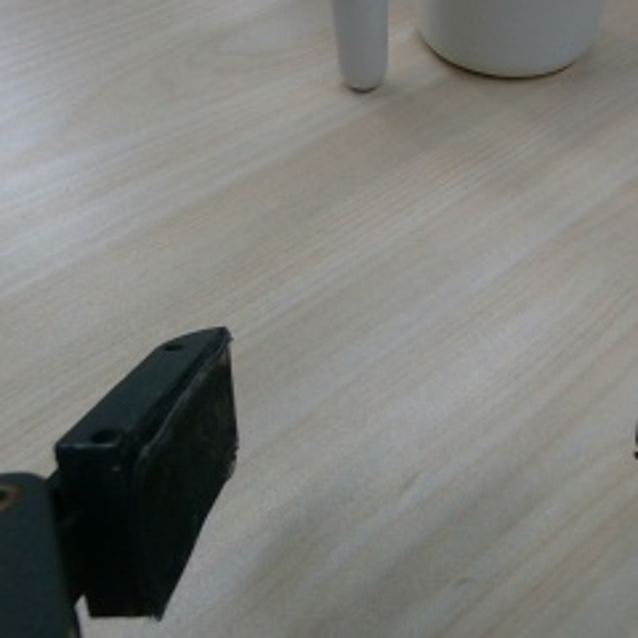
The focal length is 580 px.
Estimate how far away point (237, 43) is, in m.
0.228
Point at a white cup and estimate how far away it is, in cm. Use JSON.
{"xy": [509, 38], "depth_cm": 20.1}
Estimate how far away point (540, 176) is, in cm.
18.7
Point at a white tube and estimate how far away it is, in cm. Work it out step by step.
Position in the image: (360, 49)
Edge pixels: (338, 45), (386, 45)
Size in the image = 386 - 338 = 48 px
Actual size: about 1.6 cm
Distance from the camera = focal length * actual size / size in the image = 580 * 1.6 / 48 = 19.3 cm
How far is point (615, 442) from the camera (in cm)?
13.6
